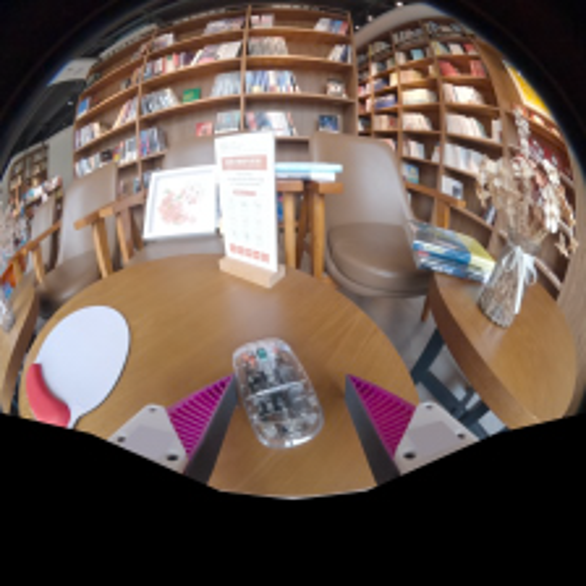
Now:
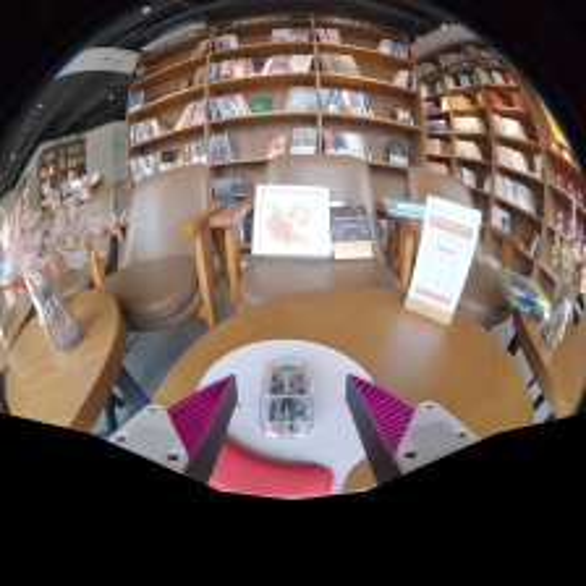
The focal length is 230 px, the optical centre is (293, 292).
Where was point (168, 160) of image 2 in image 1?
[106, 159]
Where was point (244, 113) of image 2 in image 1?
[172, 105]
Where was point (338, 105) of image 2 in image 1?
[263, 86]
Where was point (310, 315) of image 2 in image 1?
[126, 285]
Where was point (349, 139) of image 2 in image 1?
[273, 118]
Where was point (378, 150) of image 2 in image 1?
[307, 126]
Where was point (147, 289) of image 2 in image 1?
[65, 281]
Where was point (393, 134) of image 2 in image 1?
[325, 109]
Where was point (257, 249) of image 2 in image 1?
[148, 234]
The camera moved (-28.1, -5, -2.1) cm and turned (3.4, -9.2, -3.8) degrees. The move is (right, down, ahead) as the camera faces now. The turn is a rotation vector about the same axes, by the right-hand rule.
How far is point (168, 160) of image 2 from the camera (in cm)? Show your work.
Same point in image 1: (106, 159)
Lens distortion: too large to triangulate
Depth by eye ≈ 157.2 cm
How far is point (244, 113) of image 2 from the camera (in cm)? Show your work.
Same point in image 1: (172, 105)
Lens distortion: too large to triangulate
Depth by eye ≈ 133.8 cm
